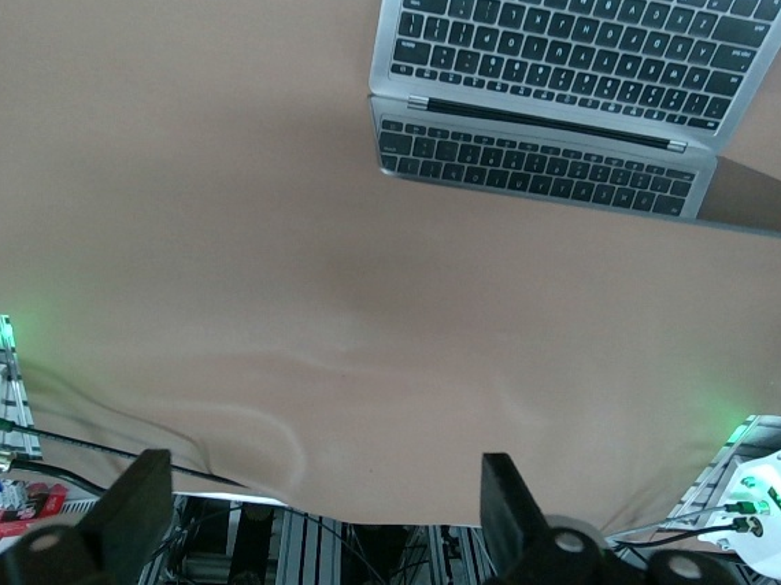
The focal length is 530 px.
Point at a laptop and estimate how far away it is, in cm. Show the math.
Pixel: (569, 65)
Opposite edges: (372, 73), (765, 73)
Size in pixels = 765 - 372 = 393 px
Actual size ~ 30.4 cm
Depth = focal length * actual size / size in pixels = 530 * 30.4 / 393 = 41.0 cm
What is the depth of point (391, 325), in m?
0.534
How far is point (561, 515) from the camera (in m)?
0.705
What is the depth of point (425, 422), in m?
0.607
